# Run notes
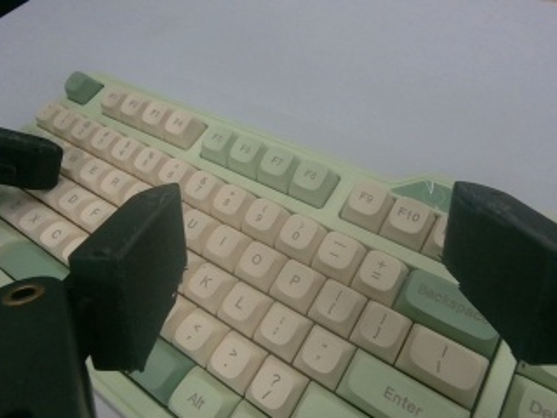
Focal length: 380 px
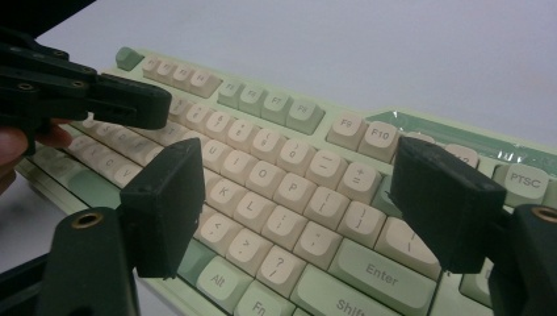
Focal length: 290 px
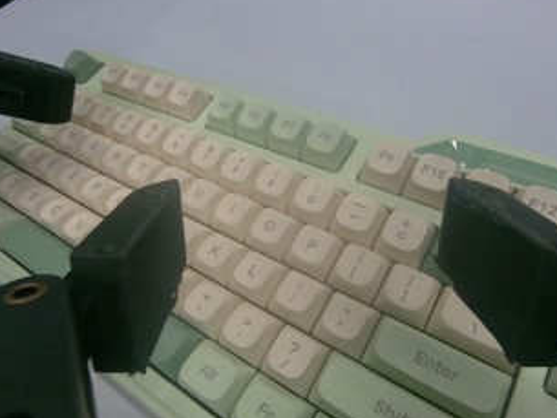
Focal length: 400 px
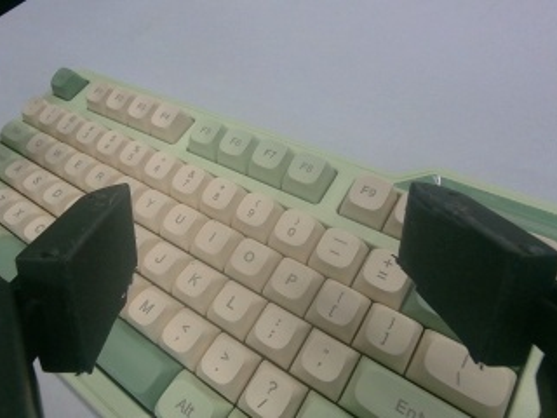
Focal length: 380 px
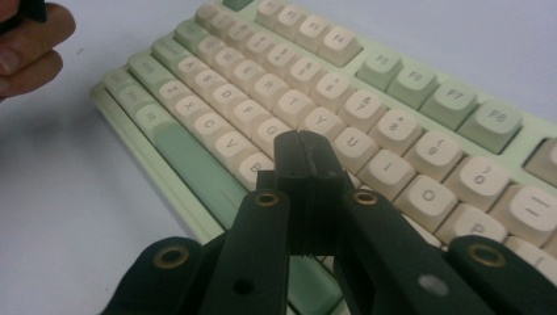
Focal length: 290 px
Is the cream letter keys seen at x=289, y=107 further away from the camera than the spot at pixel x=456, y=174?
yes
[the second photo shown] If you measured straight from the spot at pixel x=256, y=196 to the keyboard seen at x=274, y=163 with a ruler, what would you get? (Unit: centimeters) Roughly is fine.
Roughly 2 cm in a straight line.
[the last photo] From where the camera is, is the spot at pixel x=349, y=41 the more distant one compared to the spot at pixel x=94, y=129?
no
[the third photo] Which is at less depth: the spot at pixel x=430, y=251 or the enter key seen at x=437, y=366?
The enter key seen at x=437, y=366 is closest.
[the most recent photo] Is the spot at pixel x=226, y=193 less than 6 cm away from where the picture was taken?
no
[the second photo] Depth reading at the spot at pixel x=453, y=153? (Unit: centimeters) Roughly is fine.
13 cm.
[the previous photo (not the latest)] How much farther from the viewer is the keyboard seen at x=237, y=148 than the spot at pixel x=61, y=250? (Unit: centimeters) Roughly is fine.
I'd say 11 cm.
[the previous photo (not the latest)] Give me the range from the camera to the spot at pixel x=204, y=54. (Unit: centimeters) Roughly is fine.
29 cm from the camera.
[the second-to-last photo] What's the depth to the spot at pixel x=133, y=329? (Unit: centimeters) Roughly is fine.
It's 14 cm away.
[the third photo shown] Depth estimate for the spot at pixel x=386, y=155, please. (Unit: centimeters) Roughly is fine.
16 cm.
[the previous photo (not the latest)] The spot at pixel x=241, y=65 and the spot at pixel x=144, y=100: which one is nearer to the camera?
The spot at pixel x=144, y=100 is nearer.
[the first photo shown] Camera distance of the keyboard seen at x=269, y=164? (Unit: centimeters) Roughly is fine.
It's roughly 18 cm from the lens.
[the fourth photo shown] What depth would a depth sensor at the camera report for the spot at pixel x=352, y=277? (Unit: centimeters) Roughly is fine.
14 cm, roughly.
